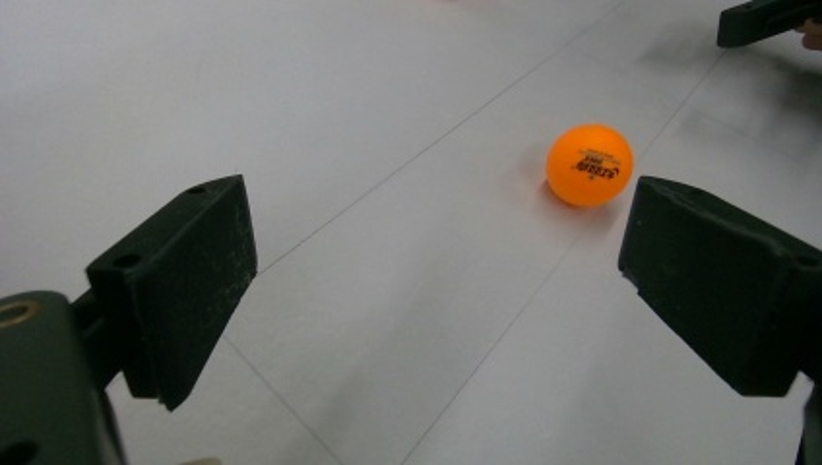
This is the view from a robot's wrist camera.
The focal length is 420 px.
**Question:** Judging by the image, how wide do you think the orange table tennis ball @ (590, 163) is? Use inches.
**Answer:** approx. 1.5 in

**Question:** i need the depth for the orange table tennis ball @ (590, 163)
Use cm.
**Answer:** approx. 19.1 cm

